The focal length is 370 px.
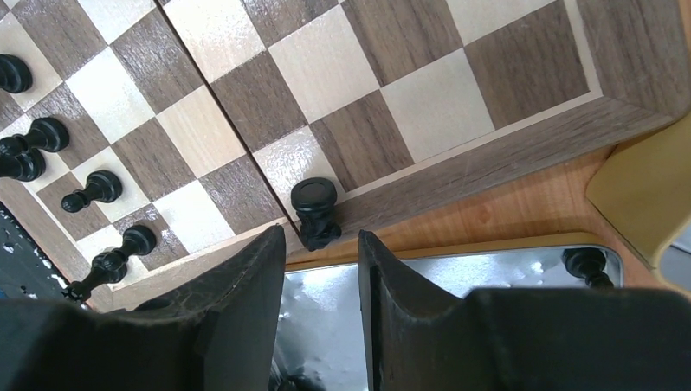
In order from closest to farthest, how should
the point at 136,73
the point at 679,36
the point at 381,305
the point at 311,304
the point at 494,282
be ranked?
1. the point at 381,305
2. the point at 679,36
3. the point at 136,73
4. the point at 494,282
5. the point at 311,304

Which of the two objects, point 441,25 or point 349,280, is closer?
point 441,25

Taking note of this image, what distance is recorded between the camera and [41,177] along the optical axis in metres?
0.176

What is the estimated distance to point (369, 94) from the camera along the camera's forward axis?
5.19 inches

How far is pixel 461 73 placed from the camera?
124 mm

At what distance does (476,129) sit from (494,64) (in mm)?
22

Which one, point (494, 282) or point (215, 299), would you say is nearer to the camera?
point (215, 299)

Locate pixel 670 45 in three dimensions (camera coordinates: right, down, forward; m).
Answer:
(0.096, -0.044, 0.111)

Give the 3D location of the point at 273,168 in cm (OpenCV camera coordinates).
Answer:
(-2.9, -1.1, 15.0)

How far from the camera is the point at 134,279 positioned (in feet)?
0.636

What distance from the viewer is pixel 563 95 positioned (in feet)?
0.399

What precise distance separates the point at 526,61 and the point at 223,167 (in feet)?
0.388

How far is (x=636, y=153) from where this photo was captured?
0.441ft

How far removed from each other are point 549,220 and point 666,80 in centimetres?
7.0

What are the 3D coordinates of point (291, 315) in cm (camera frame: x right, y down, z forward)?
(-3.2, 7.0, 21.8)

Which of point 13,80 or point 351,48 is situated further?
point 13,80

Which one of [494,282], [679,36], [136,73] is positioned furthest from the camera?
[494,282]

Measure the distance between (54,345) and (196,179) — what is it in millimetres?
135

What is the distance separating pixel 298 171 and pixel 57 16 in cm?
11.1

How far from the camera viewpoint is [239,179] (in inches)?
6.12

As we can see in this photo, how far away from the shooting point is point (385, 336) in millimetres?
69

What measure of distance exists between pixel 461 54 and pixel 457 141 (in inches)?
1.16

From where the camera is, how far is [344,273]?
19.8 centimetres
